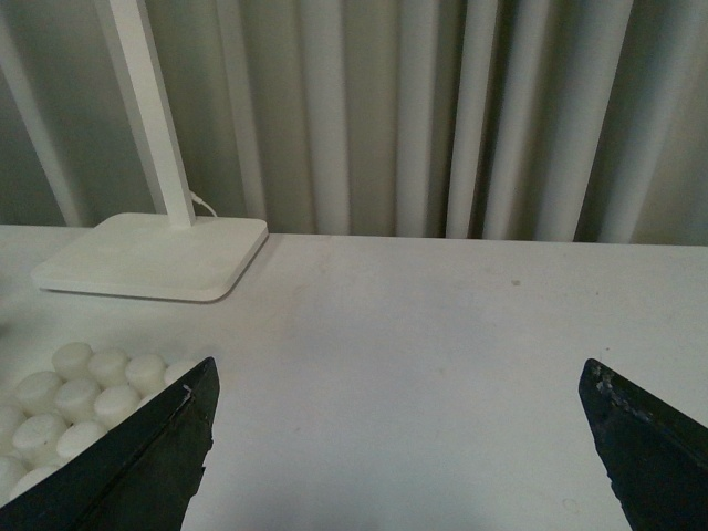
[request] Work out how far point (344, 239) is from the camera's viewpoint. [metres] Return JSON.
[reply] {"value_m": 0.534}
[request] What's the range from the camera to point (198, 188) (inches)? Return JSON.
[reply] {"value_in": 23.5}
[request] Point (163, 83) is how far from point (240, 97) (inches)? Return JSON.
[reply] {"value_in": 3.4}
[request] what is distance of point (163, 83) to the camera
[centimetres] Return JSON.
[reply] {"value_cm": 44.0}
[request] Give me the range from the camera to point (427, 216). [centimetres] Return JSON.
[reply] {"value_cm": 56.1}
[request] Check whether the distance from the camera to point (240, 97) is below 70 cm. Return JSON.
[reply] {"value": true}
